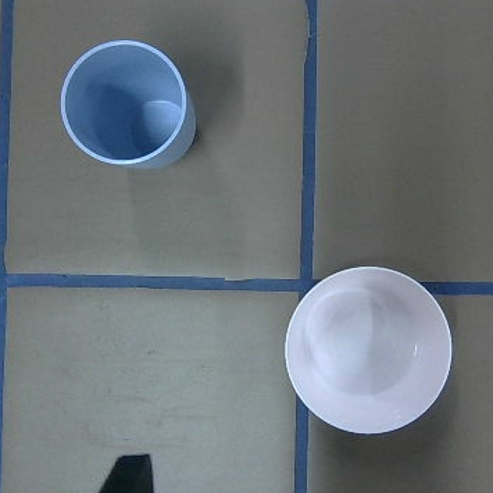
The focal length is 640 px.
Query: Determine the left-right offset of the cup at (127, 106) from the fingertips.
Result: left: 14.4 cm
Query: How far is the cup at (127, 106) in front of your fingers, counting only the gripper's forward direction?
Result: 34.7 cm
